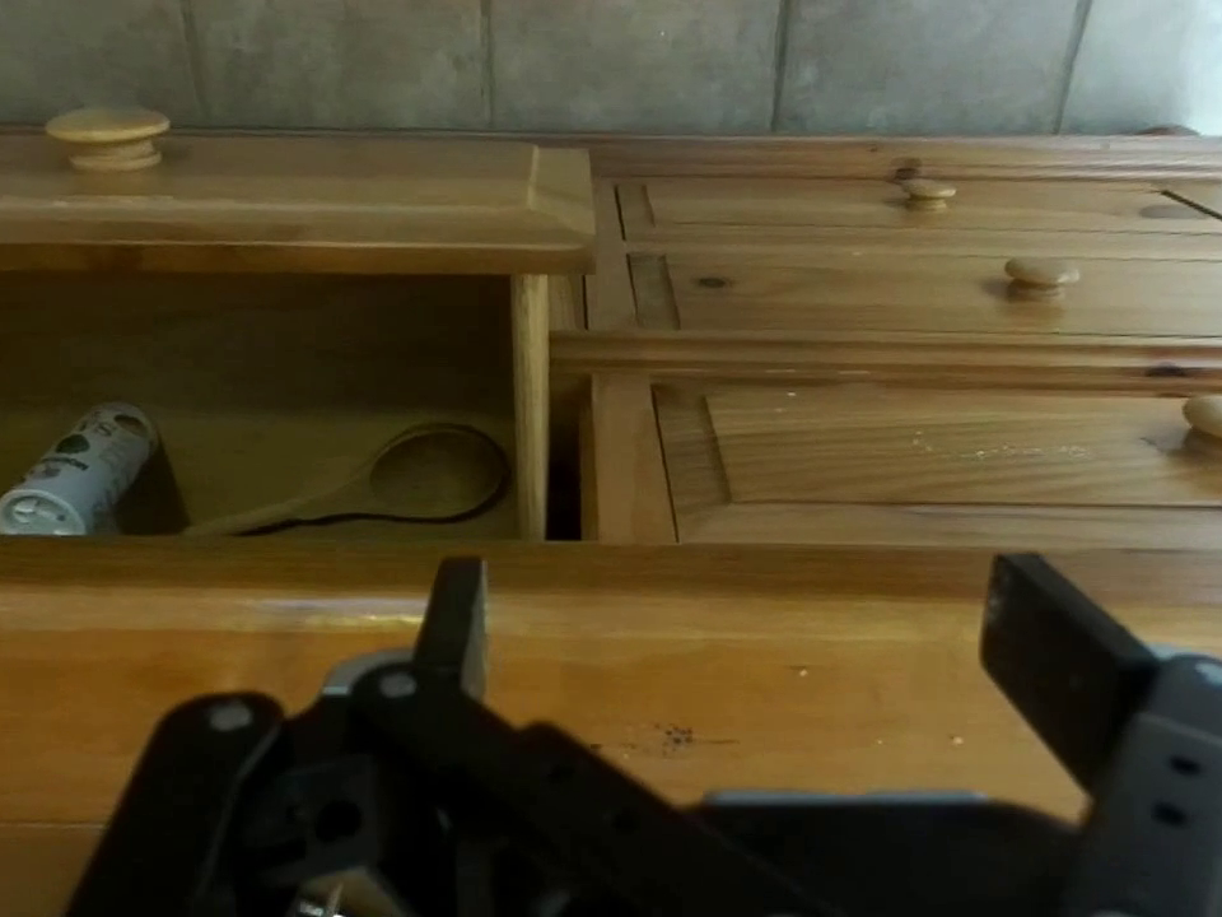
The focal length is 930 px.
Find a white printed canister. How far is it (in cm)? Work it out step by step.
Position in the image: (79, 475)
Opposite edges: (47, 450), (114, 517)
Apparent size = sqrt((114 - 47)^2 + (517 - 450)^2) = 95 px
Physical size ≈ 4.4 cm
Distance = focal length * physical size / apparent size = 930 * 4.4 / 95 = 43.1 cm
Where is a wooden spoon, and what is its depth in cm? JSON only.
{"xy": [435, 475], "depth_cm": 51.5}
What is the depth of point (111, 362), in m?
0.48
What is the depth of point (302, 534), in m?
0.53
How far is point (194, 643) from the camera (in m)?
0.26
